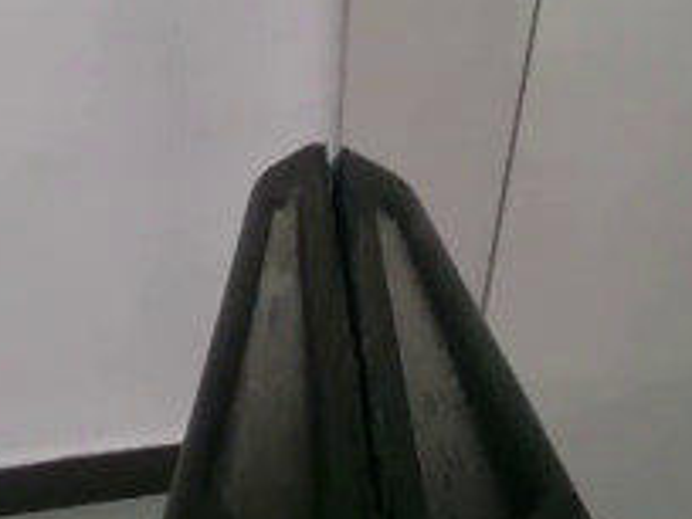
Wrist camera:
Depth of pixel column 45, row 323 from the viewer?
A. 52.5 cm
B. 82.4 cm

B.

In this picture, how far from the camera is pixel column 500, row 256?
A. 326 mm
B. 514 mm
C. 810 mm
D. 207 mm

B.

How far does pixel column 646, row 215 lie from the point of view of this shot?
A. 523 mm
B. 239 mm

A.

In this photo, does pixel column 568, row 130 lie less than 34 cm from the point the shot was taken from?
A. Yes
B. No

B.

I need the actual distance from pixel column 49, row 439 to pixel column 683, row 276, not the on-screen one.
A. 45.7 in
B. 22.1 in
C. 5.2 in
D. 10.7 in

B.

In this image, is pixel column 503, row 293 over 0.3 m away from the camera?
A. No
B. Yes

B.

